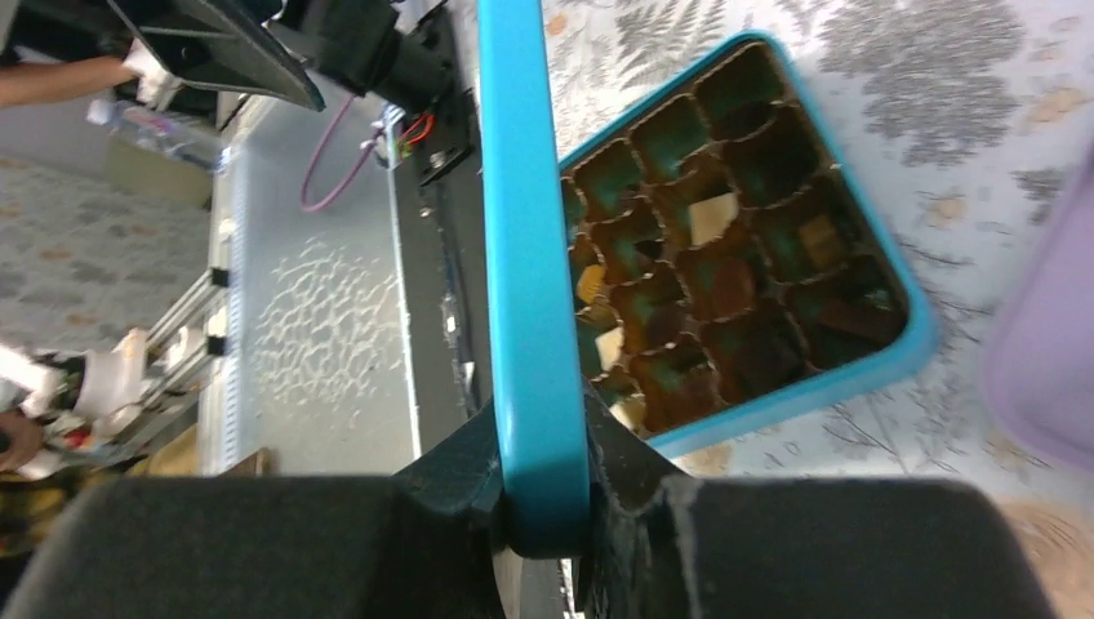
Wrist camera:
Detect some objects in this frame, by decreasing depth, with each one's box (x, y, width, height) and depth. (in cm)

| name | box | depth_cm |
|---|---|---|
| beige block | [595, 326, 28, 44] | 34.4 |
| beige block | [689, 193, 50, 53] | 31.6 |
| purple plastic tray | [980, 150, 114, 322] | 22.7 |

